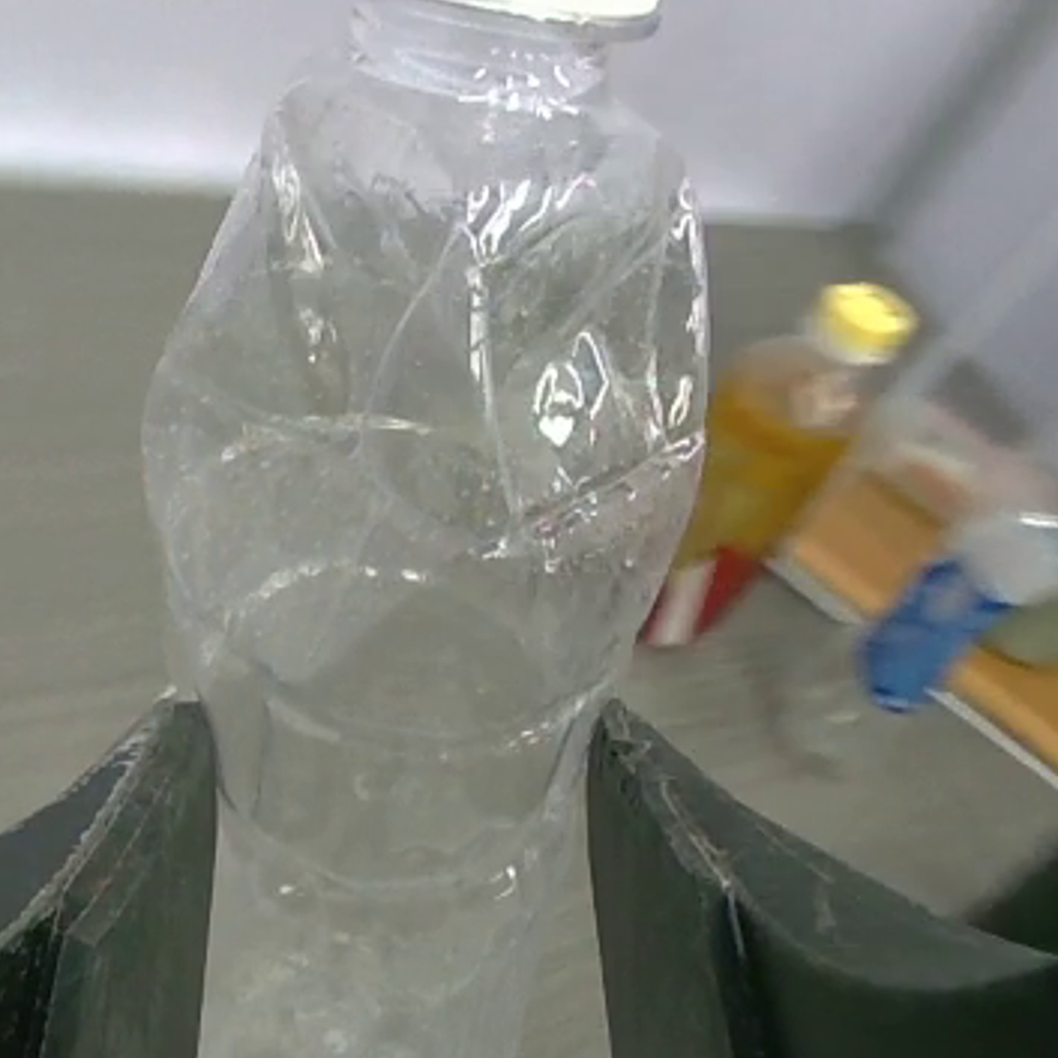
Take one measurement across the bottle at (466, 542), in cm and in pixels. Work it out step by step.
Physical size ≈ 6.0 cm
Opposite edges: (163, 542), (672, 542)
Size in pixels = 672 − 163 = 509 px
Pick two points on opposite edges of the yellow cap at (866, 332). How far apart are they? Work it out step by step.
Physical size ≈ 3.0 cm
Opposite edges: (866, 283), (866, 361)
Size in pixels = 361 − 283 = 78 px
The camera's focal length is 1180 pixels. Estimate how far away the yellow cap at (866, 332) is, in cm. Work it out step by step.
Distance = focal length × physical size / size in pixels = 1180 × 3.0 / 78 = 45.4 cm
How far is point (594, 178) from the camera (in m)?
0.12
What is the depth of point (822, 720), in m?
0.57
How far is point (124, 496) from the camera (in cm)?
50.4
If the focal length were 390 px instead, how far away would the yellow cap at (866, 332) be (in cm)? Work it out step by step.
Distance = focal length × physical size / size in pixels = 390 × 3.0 / 78 = 15.0 cm
